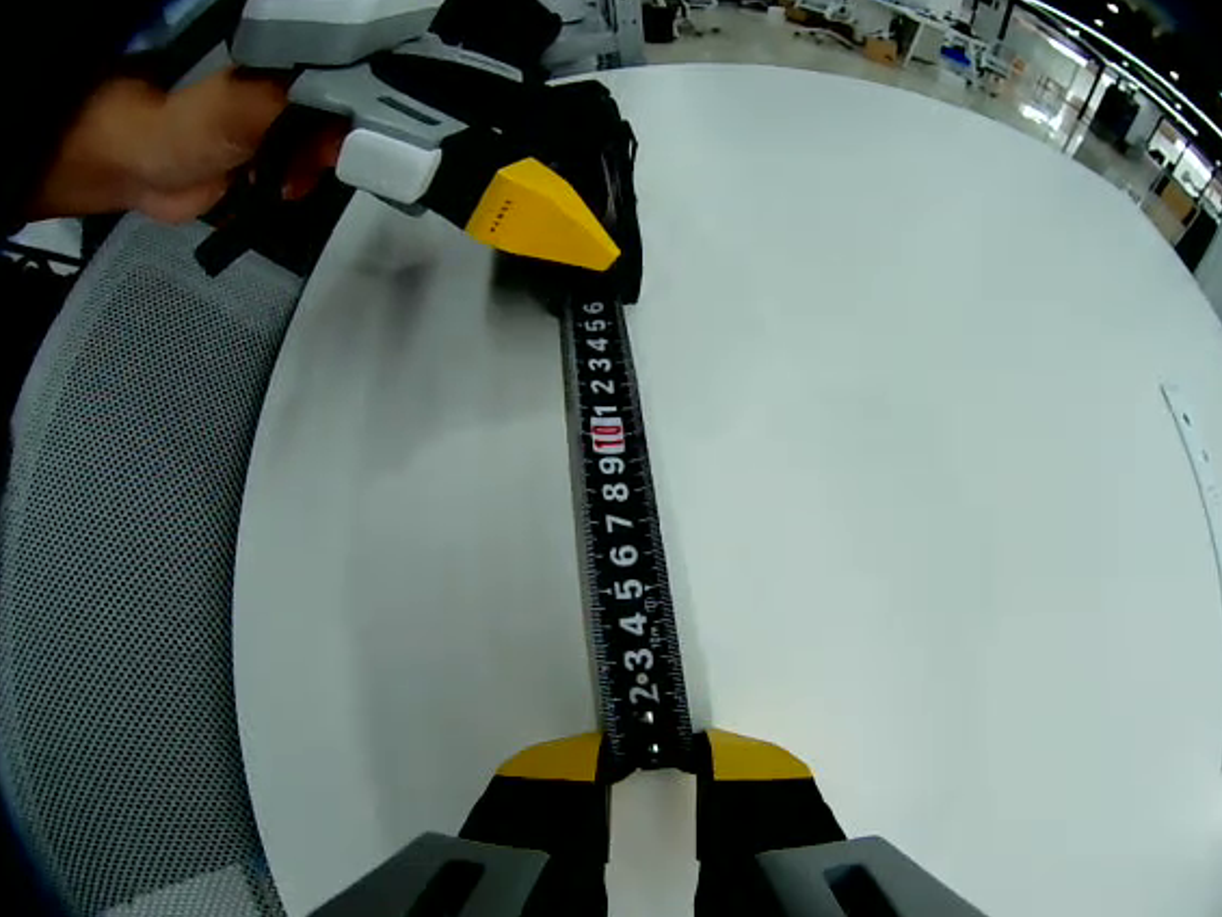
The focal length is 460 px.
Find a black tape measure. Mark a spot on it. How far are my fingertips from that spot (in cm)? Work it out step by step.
Where the fingertips would meet: at (671, 714), depth ≈ 12.5 cm
Black tape measure: at (630, 608), depth ≈ 11.7 cm
Forward = object depth − fingertip depth = 11.7 − 12.5 = -0.8 cm
Right of the fingertips ≈ -1.1 cm
Down from the fingertips ≈ -3.5 cm
Distance = √(forward² + right² + down²) = √((-0.8)² + (-1.1)² + (-3.5)²) = 3.8 cm
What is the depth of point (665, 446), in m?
0.153
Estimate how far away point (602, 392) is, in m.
0.141
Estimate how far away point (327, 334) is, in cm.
18.5
